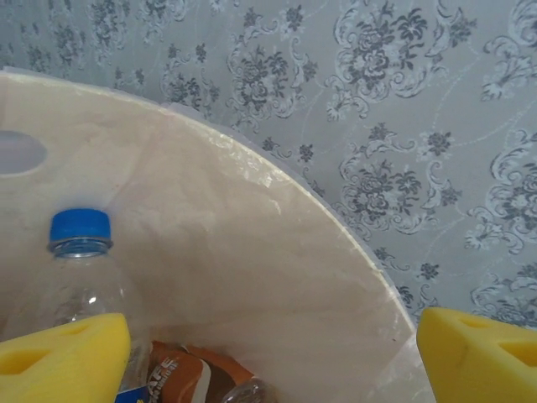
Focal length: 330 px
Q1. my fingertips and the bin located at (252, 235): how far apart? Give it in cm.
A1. I'd put it at 9.9 centimetres.

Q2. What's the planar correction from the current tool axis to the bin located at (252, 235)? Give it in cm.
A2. You'd move 1.1 centimetres left and 2.7 centimetres down.

